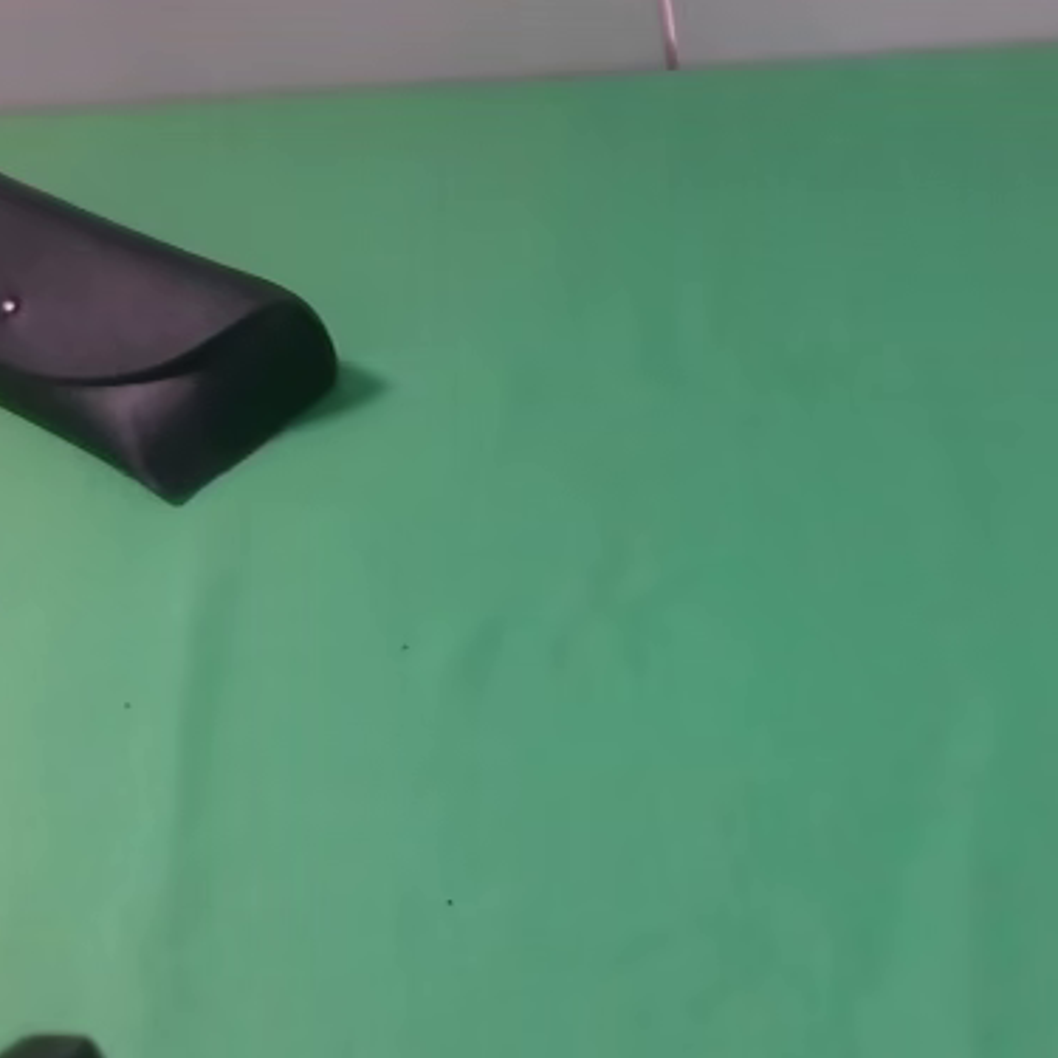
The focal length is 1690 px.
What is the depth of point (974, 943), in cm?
39.8
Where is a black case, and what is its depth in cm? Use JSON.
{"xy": [159, 359], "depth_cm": 52.2}
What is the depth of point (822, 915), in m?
0.41
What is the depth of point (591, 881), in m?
0.42
